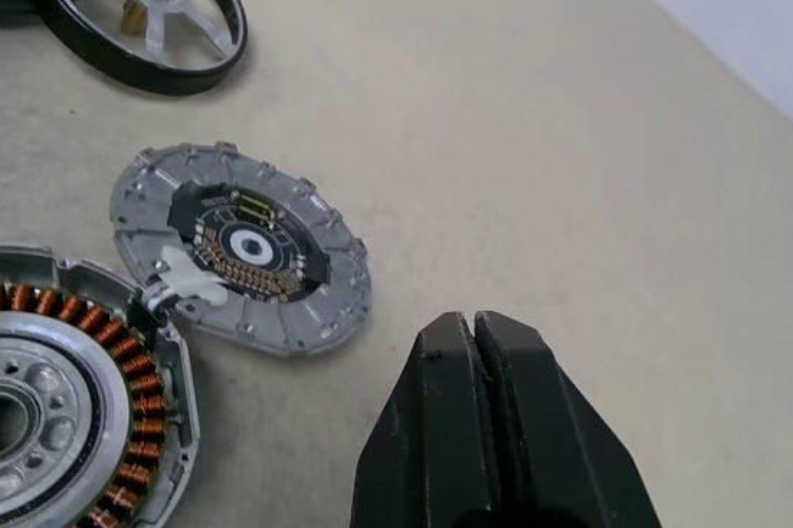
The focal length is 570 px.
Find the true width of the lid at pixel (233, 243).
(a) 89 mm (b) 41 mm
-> (a)
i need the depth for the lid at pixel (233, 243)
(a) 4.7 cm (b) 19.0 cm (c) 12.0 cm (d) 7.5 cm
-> (b)
